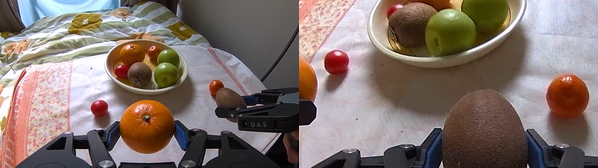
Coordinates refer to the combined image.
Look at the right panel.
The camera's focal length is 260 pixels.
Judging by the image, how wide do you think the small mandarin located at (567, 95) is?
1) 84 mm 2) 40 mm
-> 2
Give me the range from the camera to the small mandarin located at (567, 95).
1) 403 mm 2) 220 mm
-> 2
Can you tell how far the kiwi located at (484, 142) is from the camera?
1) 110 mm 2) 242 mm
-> 1
